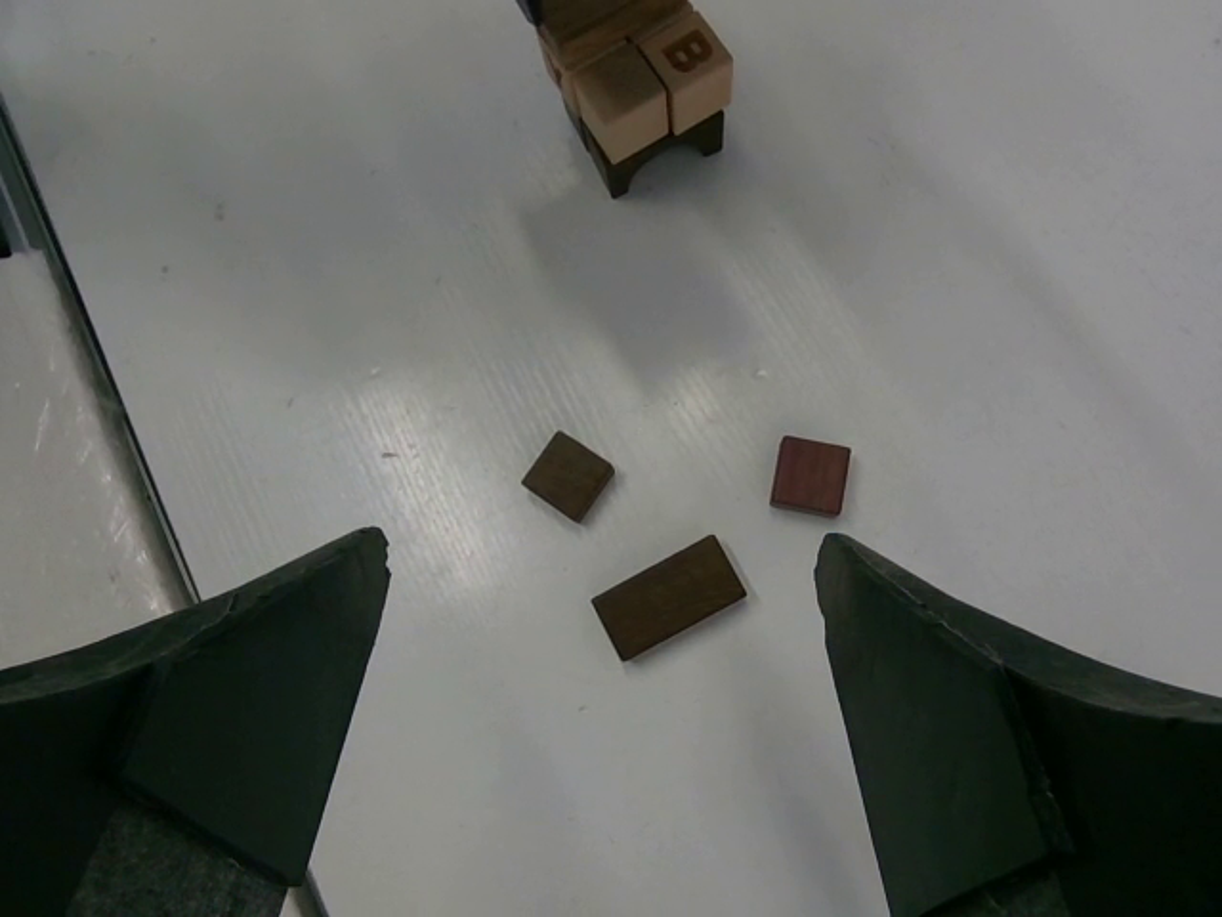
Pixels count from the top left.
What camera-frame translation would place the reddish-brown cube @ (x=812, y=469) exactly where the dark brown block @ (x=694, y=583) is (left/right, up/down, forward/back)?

left by 50 mm, then down by 48 mm, then back by 4 mm

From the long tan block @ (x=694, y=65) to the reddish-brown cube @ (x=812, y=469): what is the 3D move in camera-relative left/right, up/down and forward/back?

right by 51 mm, then down by 167 mm, then forward by 8 mm

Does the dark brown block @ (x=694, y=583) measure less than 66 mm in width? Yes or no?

yes

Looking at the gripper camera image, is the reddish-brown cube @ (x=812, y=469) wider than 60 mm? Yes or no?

no

